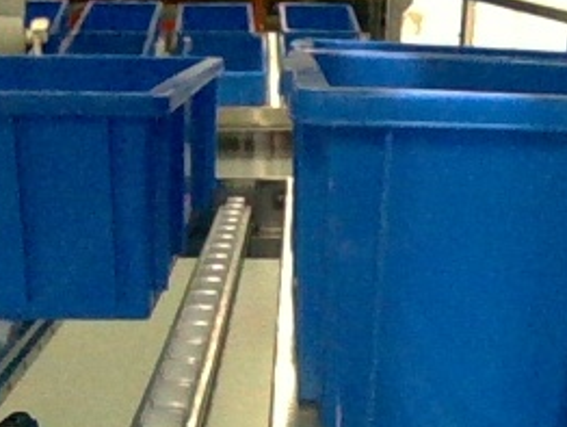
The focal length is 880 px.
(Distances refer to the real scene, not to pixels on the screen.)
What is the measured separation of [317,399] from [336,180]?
0.411ft

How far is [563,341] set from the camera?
0.394 metres

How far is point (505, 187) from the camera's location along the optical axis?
0.375 metres

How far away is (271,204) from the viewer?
1.040m

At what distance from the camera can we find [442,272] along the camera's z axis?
1.268 feet

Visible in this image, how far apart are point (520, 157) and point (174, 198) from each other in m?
0.400

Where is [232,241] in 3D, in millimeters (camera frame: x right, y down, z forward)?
(-50, 29, 878)

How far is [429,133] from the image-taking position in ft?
1.210

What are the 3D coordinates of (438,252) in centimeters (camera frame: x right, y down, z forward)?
(6.9, 1.7, 38.4)

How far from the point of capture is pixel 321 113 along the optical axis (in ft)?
1.194

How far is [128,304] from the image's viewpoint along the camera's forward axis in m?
0.657

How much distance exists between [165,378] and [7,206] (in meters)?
0.174

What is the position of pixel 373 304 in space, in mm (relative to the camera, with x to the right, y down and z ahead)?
(41, 41, 391)

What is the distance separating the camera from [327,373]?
0.406 metres

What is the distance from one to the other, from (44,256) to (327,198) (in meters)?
0.327

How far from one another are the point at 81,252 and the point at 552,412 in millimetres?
370

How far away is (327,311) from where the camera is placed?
1.305 feet

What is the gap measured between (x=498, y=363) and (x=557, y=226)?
7.0cm
